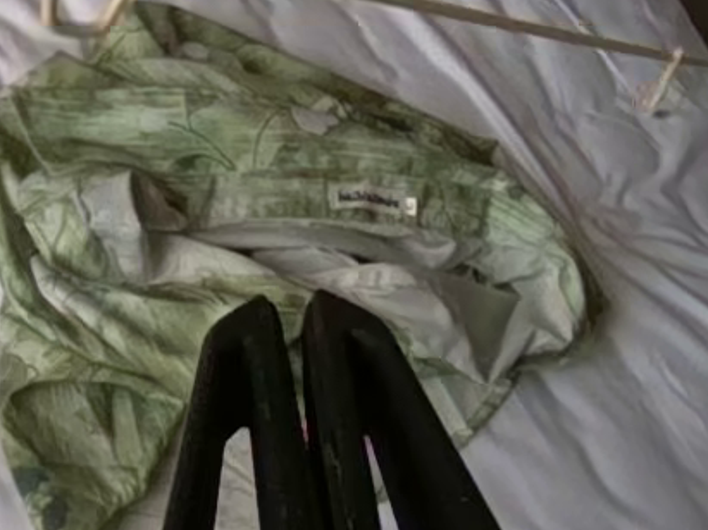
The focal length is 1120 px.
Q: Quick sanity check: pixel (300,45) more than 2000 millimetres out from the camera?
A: no
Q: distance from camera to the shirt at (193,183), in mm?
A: around 624 millimetres
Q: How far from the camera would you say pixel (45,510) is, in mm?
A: around 542 millimetres
